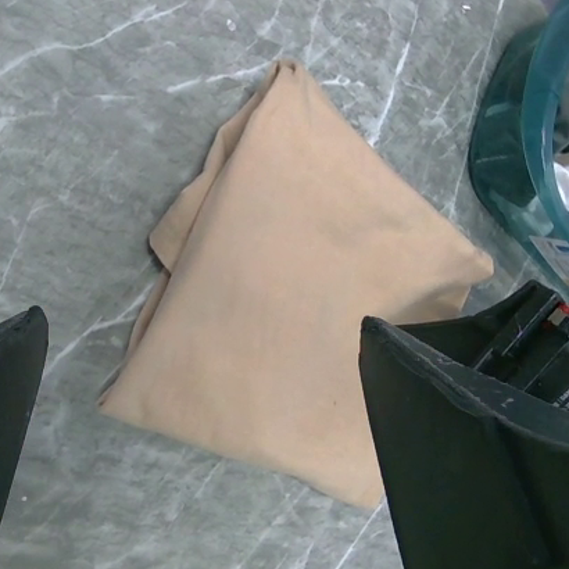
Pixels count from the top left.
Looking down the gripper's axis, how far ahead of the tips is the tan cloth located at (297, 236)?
about 0.156 metres
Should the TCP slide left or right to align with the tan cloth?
right
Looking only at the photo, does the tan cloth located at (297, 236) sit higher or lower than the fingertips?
higher
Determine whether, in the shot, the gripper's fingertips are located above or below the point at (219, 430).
above
